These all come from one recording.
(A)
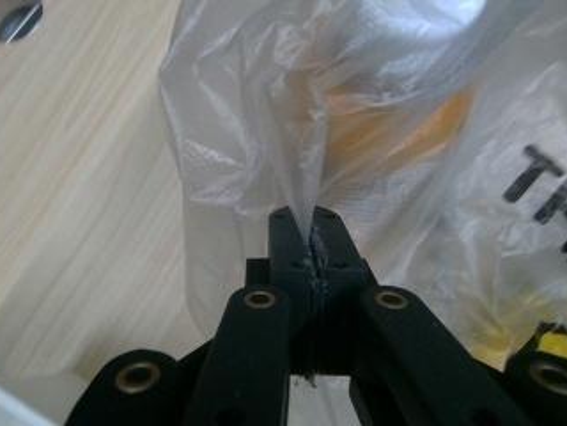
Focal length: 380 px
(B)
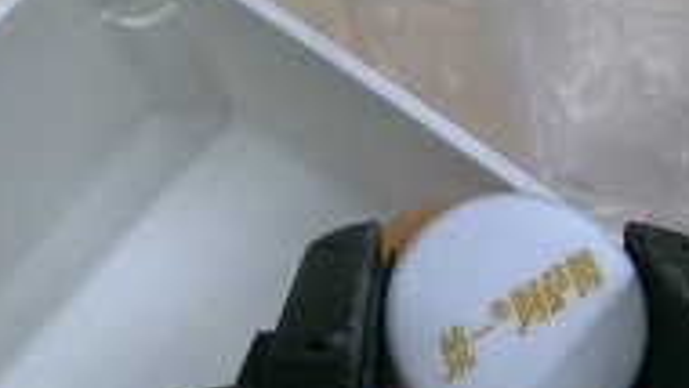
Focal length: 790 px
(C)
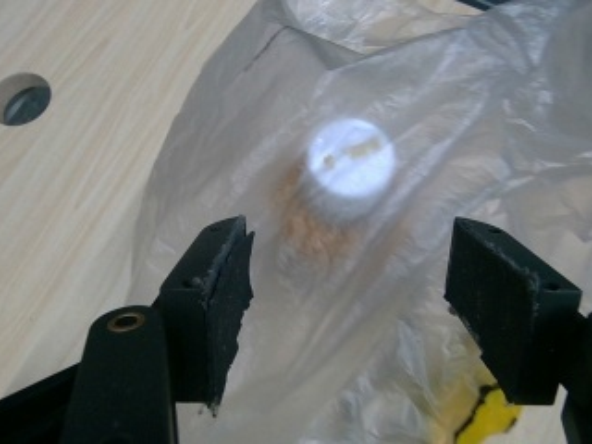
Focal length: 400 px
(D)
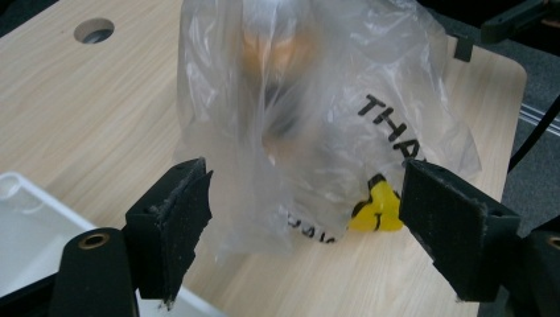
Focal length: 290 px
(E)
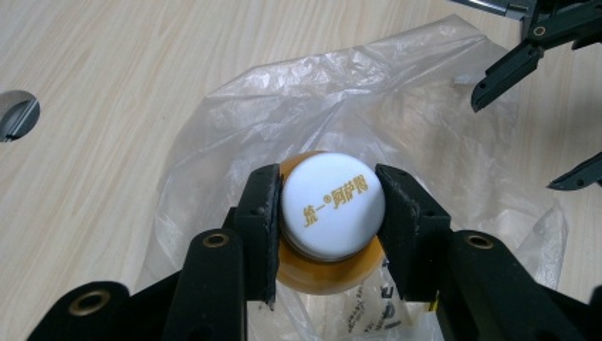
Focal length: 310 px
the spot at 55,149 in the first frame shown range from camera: 256 mm.
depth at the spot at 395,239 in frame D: 260 mm.
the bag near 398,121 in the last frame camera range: 273 mm.
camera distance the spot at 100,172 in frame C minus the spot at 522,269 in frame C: 239 mm.
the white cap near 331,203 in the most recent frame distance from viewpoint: 89 mm.
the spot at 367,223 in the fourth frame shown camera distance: 212 mm.
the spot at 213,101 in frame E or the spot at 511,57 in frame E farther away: The spot at 213,101 in frame E.
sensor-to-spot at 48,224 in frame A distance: 243 mm.
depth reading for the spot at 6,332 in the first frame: 227 mm.
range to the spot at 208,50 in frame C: 346 mm.
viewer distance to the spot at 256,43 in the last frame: 296 mm.
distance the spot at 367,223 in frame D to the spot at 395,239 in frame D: 68 mm.
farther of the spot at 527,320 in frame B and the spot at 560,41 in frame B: The spot at 560,41 in frame B.
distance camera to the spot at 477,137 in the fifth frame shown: 270 mm.
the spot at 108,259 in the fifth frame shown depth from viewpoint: 237 mm.
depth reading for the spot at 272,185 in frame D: 189 mm.
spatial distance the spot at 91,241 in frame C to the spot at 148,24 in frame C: 197 mm.
